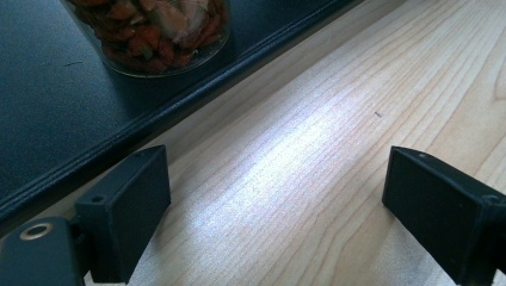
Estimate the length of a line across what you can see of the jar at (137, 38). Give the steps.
Actual span ≈ 5.6 cm
Opposite edges: (88, 38), (226, 38)
Span in pixels = 226 - 88 = 138 px
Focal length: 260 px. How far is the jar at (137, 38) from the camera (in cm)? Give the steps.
Distance from the camera = focal length * actual span / span in pixels = 260 * 5.6 / 138 = 10.6 cm
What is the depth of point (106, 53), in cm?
10.8
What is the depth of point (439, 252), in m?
0.065
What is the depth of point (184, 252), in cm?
9.2
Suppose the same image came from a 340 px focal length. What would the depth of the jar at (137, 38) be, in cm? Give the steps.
Distance from the camera = focal length * actual span / span in pixels = 340 * 5.6 / 138 = 13.8 cm
